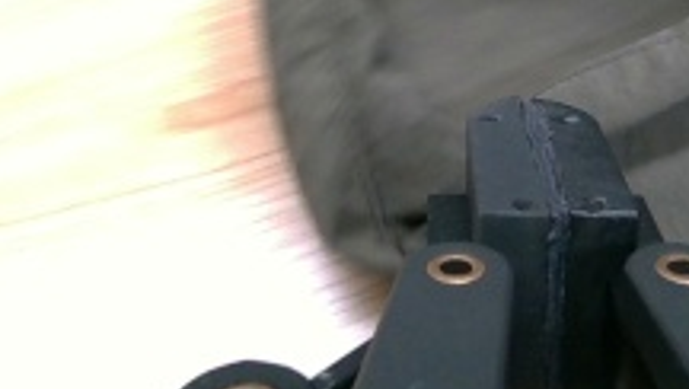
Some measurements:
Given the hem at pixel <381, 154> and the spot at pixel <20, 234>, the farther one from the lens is the spot at pixel <20, 234>.
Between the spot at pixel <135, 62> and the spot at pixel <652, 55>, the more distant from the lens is the spot at pixel <135, 62>.
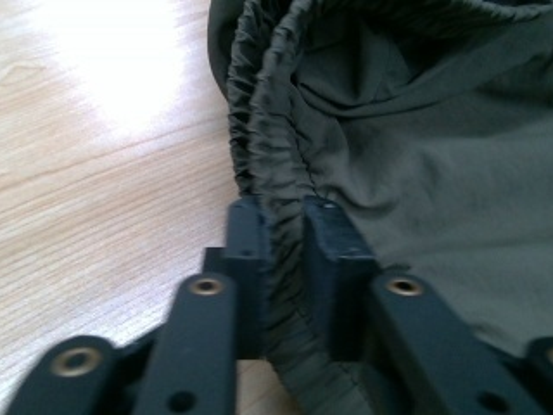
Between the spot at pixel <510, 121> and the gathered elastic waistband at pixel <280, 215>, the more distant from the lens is the spot at pixel <510, 121>.
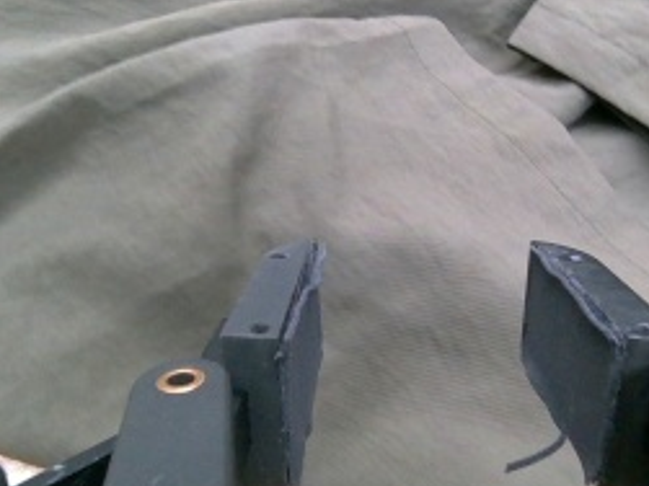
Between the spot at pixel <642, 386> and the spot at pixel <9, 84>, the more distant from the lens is the spot at pixel <9, 84>.
